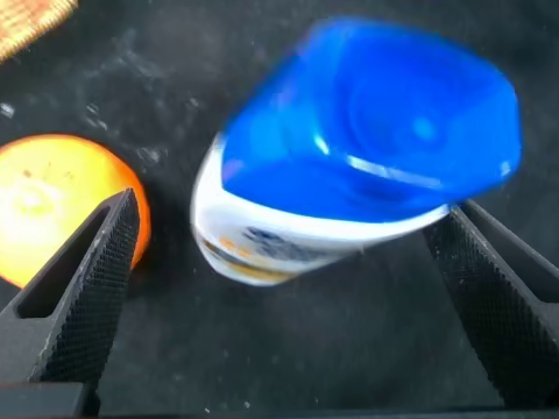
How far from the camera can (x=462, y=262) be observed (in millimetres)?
99

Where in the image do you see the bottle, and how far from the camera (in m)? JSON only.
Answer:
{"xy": [348, 175], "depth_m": 0.066}

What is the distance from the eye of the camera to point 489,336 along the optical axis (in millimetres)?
90

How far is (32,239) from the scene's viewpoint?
0.13 m

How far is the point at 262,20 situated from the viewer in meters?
0.27

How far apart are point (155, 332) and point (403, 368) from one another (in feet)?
0.46

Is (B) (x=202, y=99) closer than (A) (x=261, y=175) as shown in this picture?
No

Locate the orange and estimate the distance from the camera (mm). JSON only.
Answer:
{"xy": [34, 215], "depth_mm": 135}

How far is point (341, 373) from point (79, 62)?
24.6cm

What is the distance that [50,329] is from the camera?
6.8 cm

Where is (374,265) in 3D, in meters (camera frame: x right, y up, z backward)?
(0.057, -0.034, -0.233)

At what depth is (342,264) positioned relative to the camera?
22.9cm

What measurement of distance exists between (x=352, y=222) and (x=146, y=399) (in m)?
0.16

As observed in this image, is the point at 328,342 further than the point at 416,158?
Yes

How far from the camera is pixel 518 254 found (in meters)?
0.09

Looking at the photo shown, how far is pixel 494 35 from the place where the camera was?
12.18 inches

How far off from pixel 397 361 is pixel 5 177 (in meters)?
0.22

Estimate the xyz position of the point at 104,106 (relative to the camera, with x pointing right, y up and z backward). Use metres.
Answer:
(-0.109, 0.064, -0.224)
